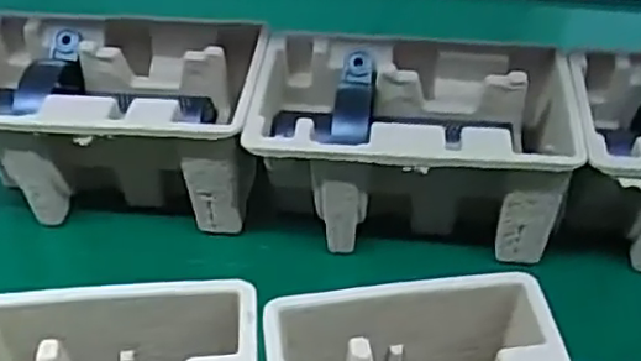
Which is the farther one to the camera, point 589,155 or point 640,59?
point 640,59

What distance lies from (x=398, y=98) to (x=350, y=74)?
1.58 inches

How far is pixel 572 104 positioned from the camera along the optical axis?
52.9cm

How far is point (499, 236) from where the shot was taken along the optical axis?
0.555 meters

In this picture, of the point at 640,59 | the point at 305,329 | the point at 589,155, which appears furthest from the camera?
the point at 640,59

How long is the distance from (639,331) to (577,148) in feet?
0.585

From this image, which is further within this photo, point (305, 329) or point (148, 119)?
point (148, 119)

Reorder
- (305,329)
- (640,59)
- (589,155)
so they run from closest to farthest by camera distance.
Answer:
(305,329), (589,155), (640,59)

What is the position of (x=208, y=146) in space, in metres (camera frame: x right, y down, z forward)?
(-0.076, -0.023, 0.534)

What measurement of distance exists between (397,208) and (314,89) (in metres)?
0.115

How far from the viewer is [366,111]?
1.779 feet

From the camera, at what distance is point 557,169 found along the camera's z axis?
0.490 m

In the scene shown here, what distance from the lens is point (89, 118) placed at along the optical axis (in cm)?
52.9

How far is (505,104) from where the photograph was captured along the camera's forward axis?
0.569 m

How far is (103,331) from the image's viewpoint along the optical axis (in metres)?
0.426

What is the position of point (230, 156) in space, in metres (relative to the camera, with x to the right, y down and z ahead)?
(-0.061, -0.016, 0.537)

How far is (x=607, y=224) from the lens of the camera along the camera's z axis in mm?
562

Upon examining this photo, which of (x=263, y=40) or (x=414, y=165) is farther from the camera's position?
(x=263, y=40)

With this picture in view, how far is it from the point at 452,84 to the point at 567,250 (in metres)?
0.154

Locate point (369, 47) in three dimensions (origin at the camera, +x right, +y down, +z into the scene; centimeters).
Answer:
(3.7, -9.9, 58.9)

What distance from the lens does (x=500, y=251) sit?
1.842ft

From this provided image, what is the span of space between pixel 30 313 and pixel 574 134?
0.346m

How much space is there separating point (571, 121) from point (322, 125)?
0.548 feet
